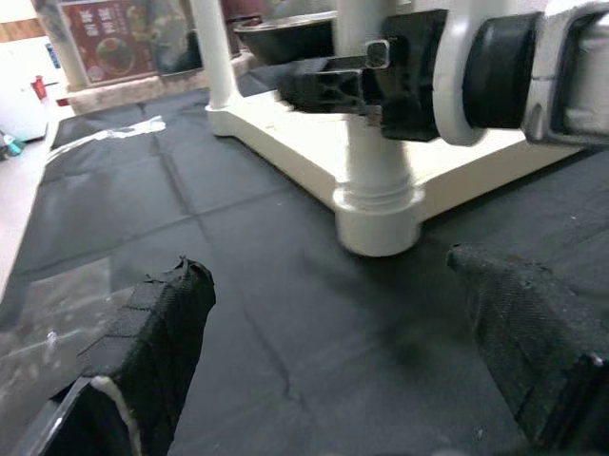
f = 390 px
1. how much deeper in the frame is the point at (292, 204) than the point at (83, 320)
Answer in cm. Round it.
That's about 9 cm.
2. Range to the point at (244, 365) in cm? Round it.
It's 21 cm away.
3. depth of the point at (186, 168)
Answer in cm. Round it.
It's roughly 44 cm from the lens.
